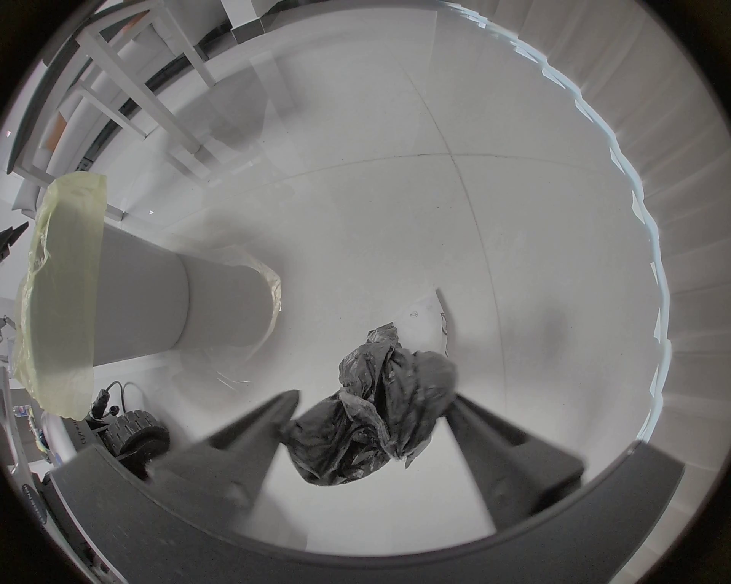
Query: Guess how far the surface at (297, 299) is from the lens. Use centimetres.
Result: I'd estimate 24.2 centimetres.
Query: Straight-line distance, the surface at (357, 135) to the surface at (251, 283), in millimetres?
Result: I'd say 279 millimetres.
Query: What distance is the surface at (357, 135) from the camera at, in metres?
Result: 0.266 metres or so.
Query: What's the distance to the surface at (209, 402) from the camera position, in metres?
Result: I'd estimate 0.234 metres.
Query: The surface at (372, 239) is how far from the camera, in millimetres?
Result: Roughly 245 millimetres.
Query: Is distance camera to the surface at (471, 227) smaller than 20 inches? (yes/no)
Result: yes
